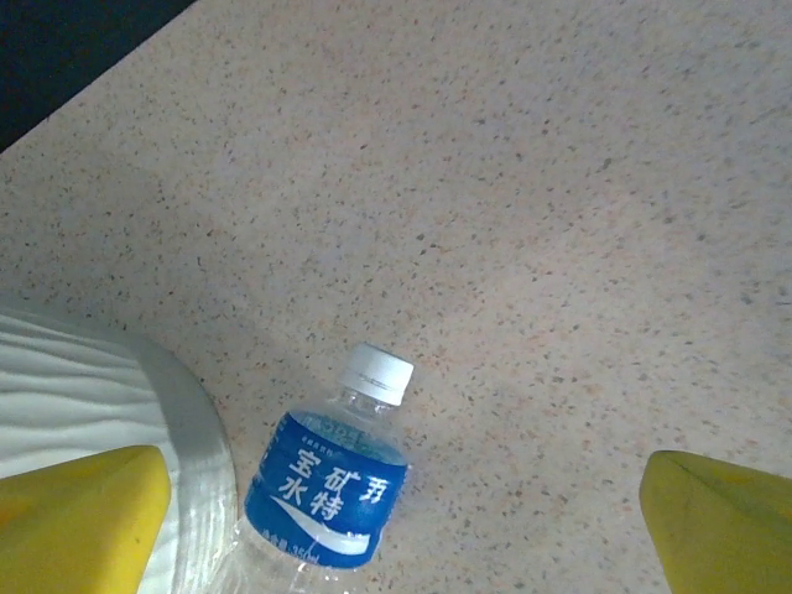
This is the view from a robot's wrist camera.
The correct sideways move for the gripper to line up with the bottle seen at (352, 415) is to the left.
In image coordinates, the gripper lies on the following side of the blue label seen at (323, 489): right.
